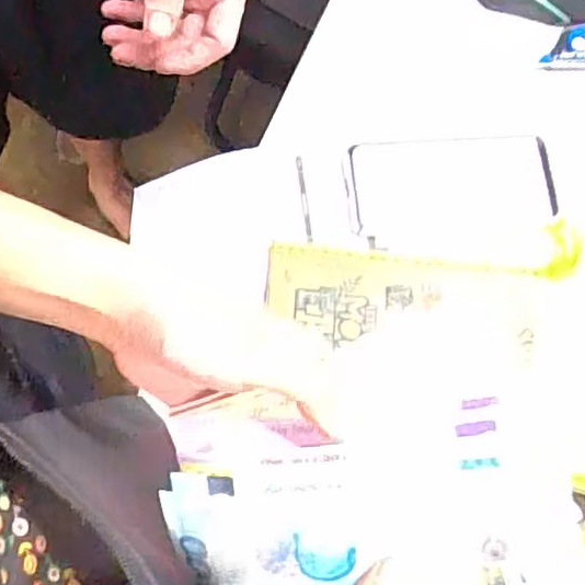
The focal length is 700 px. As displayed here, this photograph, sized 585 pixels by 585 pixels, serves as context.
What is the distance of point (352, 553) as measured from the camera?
0.965 ft

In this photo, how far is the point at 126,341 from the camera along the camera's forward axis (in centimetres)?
28.5

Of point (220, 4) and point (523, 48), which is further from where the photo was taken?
point (523, 48)

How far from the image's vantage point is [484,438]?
0.30 meters

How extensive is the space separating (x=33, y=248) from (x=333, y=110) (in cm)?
31.4

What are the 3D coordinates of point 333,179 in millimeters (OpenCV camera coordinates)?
(31, -87, 538)

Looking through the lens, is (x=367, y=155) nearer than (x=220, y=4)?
No

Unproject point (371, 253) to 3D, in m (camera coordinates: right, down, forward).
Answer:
(0.059, -0.029, 0.523)

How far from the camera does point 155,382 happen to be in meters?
0.30

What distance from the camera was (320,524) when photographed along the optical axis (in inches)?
11.37

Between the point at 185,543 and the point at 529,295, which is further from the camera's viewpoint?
the point at 529,295

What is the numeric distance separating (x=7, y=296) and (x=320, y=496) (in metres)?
0.15

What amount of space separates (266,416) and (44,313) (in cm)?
10.4

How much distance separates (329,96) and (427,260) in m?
0.15

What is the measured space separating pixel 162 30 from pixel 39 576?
292 millimetres

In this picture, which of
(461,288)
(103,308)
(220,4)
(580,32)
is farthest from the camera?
(580,32)

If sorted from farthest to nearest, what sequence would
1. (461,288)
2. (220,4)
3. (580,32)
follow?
(580,32)
(461,288)
(220,4)

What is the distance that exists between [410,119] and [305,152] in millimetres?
87

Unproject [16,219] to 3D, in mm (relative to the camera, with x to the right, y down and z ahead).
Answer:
(-114, -30, 286)

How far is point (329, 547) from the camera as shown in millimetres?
292

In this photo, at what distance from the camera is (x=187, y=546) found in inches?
11.84

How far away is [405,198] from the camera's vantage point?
1.750 feet

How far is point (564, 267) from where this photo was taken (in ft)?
1.76
